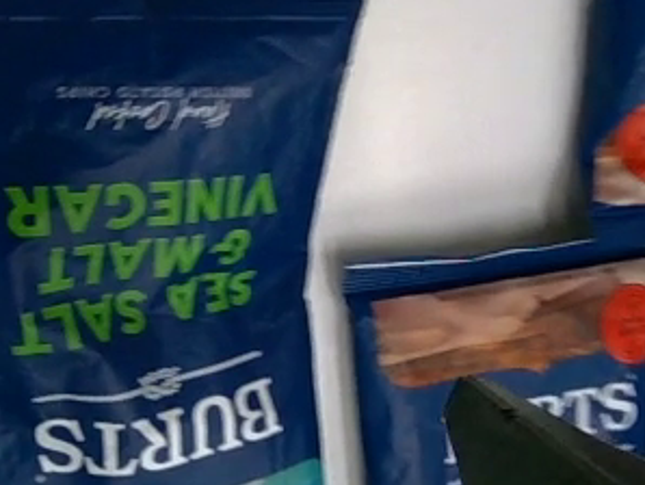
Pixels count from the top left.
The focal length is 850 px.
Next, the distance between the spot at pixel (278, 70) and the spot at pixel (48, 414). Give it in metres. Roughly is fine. ~0.12 meters
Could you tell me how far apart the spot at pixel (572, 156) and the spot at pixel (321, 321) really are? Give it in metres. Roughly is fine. ~0.12 meters
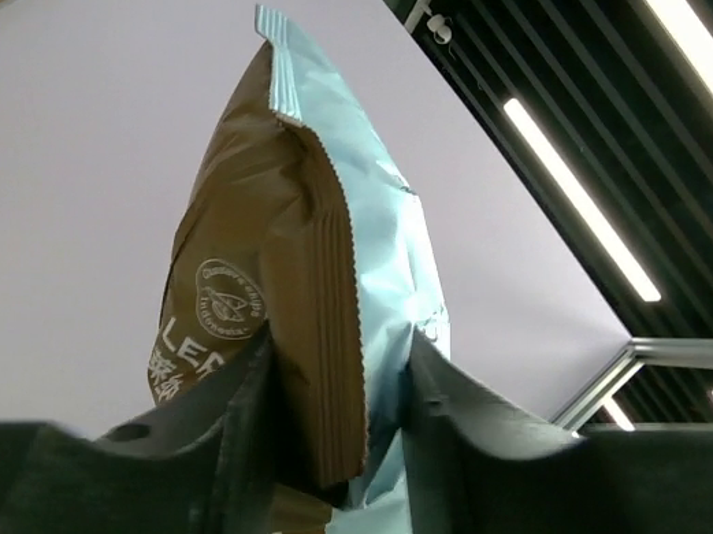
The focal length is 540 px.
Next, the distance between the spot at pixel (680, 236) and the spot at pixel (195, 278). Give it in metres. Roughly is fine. ~2.45 meters
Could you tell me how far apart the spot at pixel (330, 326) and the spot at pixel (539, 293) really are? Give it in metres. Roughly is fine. ~0.83 meters
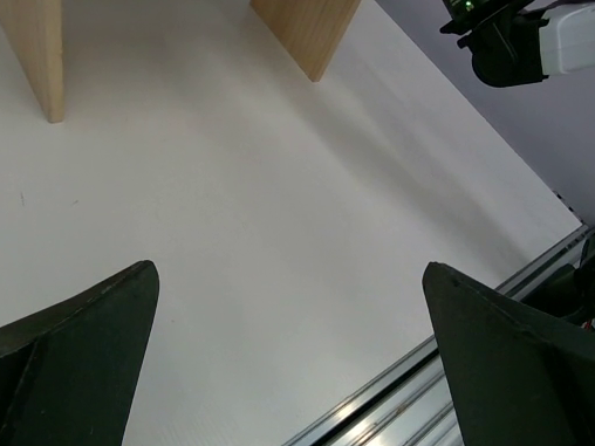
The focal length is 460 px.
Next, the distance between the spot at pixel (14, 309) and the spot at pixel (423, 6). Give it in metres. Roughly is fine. ~0.93 meters
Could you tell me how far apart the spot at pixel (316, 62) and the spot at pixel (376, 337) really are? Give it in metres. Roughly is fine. ~0.42 meters
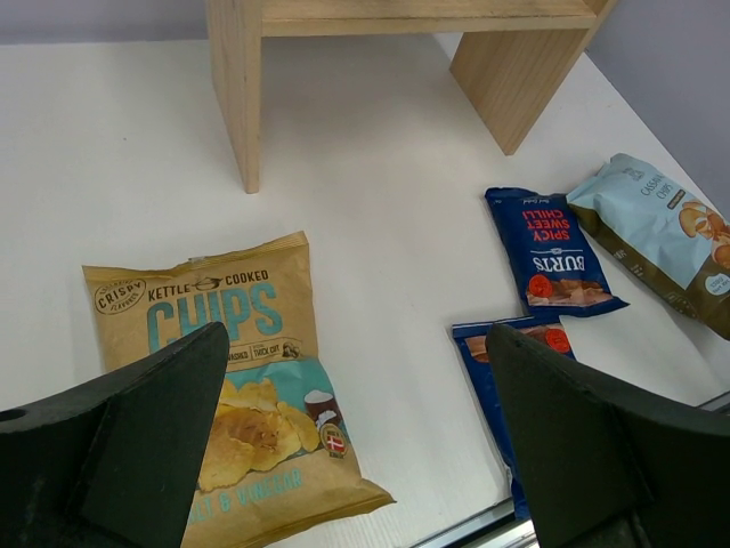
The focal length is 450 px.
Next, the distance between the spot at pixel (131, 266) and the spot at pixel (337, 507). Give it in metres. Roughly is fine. ~0.31 meters
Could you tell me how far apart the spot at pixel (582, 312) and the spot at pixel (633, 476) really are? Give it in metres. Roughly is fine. ~0.50 meters
